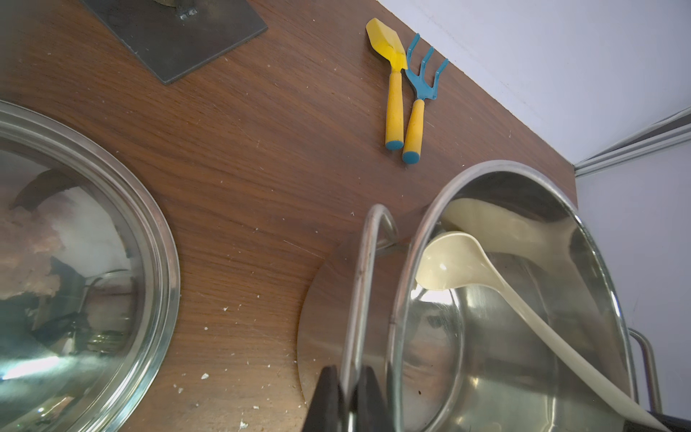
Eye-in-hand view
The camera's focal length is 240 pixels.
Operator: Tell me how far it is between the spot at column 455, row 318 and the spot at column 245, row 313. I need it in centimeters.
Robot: Around 25.9 centimeters
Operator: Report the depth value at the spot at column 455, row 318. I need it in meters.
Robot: Around 0.319 meters
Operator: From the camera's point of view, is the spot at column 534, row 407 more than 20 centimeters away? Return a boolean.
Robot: True
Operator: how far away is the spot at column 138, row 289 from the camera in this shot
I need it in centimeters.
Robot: Around 20.0 centimeters
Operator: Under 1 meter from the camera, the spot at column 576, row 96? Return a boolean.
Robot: True
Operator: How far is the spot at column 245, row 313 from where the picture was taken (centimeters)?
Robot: Around 23.7 centimeters
